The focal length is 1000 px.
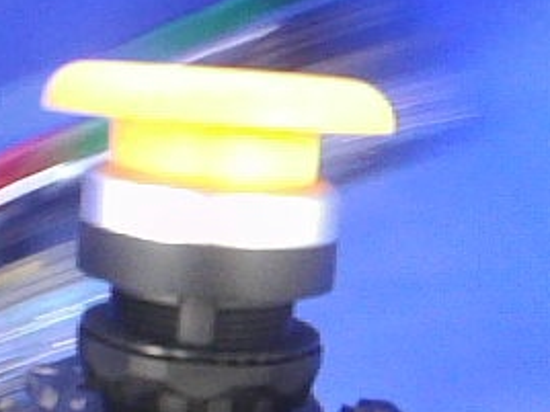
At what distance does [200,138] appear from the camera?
0.320 ft

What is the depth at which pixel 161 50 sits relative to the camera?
384 mm

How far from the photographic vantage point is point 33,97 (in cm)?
39.5

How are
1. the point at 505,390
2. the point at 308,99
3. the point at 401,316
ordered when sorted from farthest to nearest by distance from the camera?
the point at 401,316 → the point at 505,390 → the point at 308,99

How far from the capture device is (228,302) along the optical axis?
9.9 centimetres

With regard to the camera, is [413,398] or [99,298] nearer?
[99,298]

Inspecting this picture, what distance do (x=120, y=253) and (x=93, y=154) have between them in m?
0.27

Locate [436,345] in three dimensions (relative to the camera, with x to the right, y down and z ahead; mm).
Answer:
(57, 50, 364)

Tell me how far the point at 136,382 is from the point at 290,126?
30 mm

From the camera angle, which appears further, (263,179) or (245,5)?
(245,5)

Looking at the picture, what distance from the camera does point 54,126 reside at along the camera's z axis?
39.4 centimetres

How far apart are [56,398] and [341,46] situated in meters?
0.29

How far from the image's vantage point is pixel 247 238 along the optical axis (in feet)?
0.32

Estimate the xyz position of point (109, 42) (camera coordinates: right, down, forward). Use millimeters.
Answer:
(-65, -64, 391)

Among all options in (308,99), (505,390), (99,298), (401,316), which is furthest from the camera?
(401,316)

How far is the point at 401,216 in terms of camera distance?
0.38 m

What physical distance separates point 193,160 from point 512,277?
267mm

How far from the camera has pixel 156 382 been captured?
0.323ft

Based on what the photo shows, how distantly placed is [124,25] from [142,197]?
302 millimetres

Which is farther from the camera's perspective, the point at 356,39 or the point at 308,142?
the point at 356,39

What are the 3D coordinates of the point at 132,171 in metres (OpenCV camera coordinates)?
(-0.014, -0.003, 0.099)

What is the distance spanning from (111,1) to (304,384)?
0.29 meters

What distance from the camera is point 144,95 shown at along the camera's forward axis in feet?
0.31
